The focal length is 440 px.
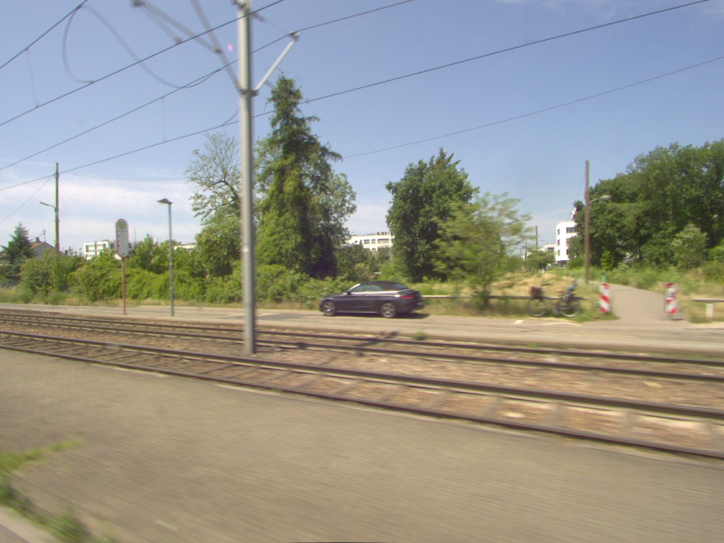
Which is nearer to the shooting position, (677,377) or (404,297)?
(677,377)

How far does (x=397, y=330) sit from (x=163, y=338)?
640 centimetres

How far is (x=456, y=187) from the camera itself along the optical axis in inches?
2056

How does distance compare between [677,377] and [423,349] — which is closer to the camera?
[677,377]

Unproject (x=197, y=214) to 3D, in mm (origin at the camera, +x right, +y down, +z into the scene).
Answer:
(-14379, -4828, 38253)

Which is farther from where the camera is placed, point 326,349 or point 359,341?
point 359,341

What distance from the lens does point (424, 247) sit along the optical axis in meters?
50.7

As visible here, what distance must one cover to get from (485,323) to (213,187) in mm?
30851

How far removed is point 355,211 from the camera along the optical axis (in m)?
40.0

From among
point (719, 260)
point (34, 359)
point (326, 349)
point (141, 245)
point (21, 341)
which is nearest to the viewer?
point (34, 359)

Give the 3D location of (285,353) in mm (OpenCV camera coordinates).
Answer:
(-1692, 1725, 9655)

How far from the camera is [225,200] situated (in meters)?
40.1

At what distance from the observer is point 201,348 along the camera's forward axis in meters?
10.4

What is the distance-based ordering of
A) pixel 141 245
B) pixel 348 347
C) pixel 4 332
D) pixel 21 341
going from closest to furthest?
pixel 348 347
pixel 21 341
pixel 4 332
pixel 141 245

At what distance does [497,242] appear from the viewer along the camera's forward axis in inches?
751

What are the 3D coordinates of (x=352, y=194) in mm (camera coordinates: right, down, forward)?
(-844, -6530, 39289)

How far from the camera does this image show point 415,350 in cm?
996

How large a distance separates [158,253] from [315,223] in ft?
121

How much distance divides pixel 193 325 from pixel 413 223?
4016cm

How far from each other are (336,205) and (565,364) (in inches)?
1363

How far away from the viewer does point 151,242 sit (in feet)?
201

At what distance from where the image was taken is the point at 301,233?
112ft

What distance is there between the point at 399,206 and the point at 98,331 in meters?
40.4
